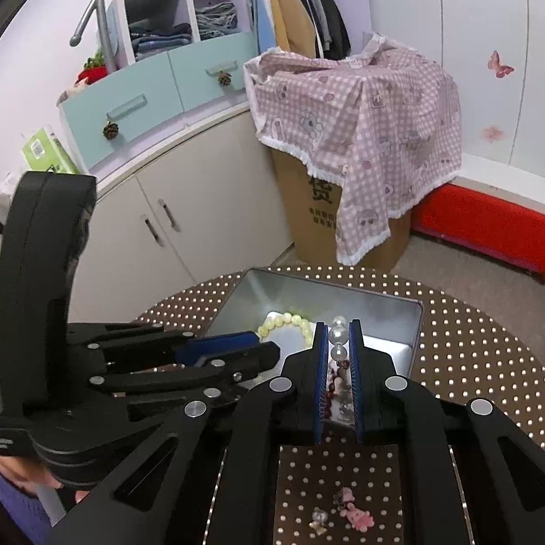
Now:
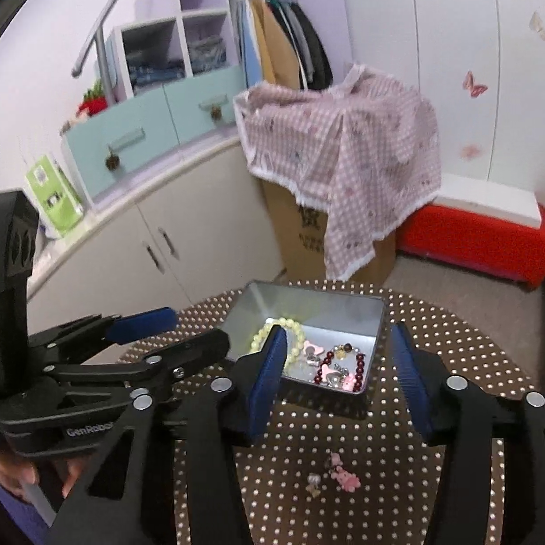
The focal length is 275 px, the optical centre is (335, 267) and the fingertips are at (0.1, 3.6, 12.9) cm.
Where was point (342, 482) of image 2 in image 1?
[353, 521]
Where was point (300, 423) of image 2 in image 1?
[305, 448]
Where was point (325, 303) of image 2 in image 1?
[341, 301]
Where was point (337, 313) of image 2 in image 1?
[354, 311]
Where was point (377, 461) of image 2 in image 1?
[394, 498]
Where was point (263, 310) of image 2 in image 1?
[264, 302]
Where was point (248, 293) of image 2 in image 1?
[246, 282]
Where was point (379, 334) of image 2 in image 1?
[417, 343]
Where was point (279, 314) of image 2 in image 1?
[283, 308]
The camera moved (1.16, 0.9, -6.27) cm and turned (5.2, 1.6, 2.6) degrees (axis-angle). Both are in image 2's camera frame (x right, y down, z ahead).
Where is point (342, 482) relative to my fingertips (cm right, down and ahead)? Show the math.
In image 1: (353, 521)
Lens distortion: too large to triangulate
Estimated depth ≈ 17.5 cm
Right of the camera ≈ 0.6 cm
Down from the camera ≈ 17.7 cm
Offset = (right, down, depth) - fingertips = (0.6, 17.7, 17.5) - (0.1, 3.6, 12.9) = (0.5, 14.1, 4.6) cm
Between the fingers? no
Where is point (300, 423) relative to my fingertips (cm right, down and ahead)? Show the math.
In image 1: (305, 448)
Lens distortion: too large to triangulate
Estimated depth ≈ 22.5 cm
Right of the camera ≈ -3.2 cm
Down from the camera ≈ 14.5 cm
Offset = (right, down, depth) - fingertips = (-3.2, 14.5, 22.5) - (0.1, 3.6, 12.9) = (-3.3, 10.9, 9.6) cm
Between the fingers? no
